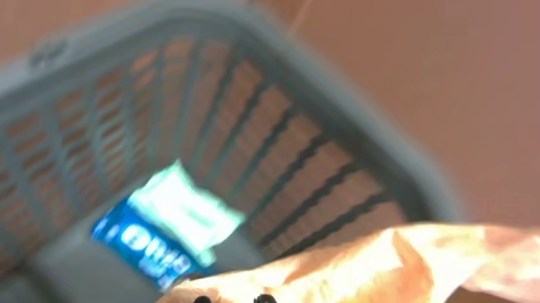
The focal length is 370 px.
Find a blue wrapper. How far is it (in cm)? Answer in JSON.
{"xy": [152, 251], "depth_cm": 43.3}
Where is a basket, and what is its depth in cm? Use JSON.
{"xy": [2, 302], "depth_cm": 38.4}
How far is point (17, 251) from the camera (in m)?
0.39
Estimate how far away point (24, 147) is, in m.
0.29
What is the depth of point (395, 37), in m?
0.48
